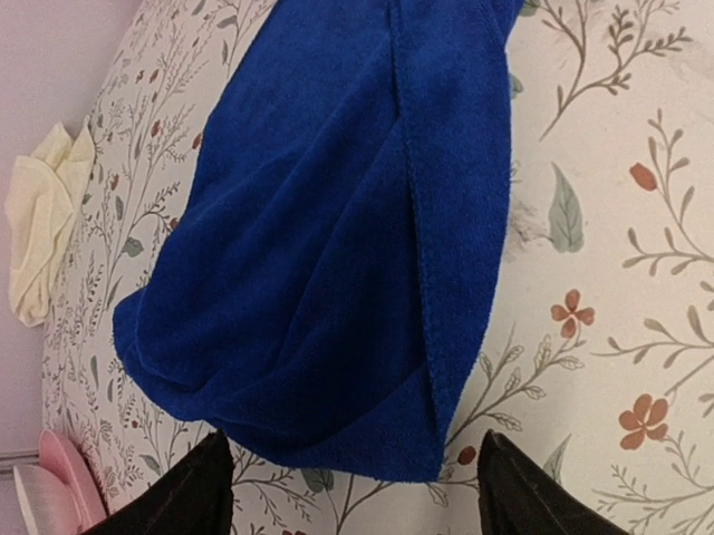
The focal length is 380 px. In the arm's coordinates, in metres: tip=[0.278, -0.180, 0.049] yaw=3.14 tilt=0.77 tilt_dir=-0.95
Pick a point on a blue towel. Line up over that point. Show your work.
Blue towel: at (324, 256)
Going straight down, the gripper lands at: (410, 422)
Error right in the image: about -0.035 m
Error up in the image: about 0.063 m
Image right, in the arm's axes = (cos(yaw), sin(yaw)) = (cos(3.14), sin(3.14)) = (-1.000, 0.002)
Image up, in the arm's axes = (-sin(yaw), cos(yaw)) = (-0.002, -1.000)
Move = error right * image right + error up * image up = -0.035 * (-1.000, 0.002) + 0.063 * (-0.002, -1.000) = (0.035, -0.063) m
Target = tip + move = (0.278, -0.180) + (0.035, -0.063) = (0.313, -0.243) m
Length of the move = sqrt(0.035^2 + (-0.063)^2) = 0.072 m
Lined up already (within 0.02 m)? 0.072 >= 0.02, so no
